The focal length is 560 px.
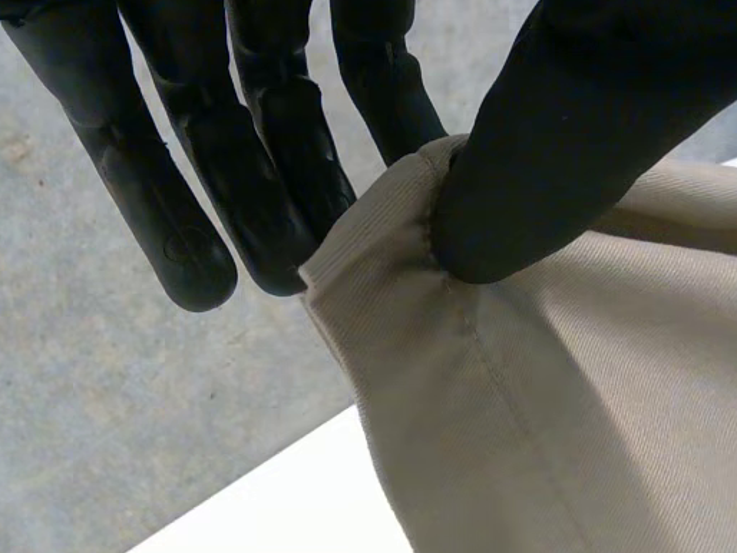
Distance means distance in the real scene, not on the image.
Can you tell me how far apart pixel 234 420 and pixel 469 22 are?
1.834 feet

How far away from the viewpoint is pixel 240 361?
62.4 cm

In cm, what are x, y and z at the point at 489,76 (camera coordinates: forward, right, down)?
(72.8, 15.3, -25.4)

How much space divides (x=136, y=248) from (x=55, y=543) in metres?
0.32

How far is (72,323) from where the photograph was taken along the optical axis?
0.55m

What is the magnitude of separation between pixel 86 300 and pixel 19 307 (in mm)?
61

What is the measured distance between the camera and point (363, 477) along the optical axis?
522 mm

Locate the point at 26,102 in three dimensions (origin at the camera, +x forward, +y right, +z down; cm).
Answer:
(52.7, -32.5, -16.6)

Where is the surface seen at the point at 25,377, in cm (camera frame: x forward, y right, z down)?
(53.9, -34.0, 10.0)

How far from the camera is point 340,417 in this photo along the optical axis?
0.66 metres

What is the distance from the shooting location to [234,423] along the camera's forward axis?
62.6cm

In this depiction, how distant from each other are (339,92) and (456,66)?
0.16 meters

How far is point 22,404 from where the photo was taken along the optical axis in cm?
53.9

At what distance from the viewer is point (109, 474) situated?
0.58m

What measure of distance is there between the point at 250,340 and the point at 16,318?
0.763ft

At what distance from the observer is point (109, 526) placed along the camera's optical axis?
22.77 inches

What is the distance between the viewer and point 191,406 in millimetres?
606

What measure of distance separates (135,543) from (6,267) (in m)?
0.32
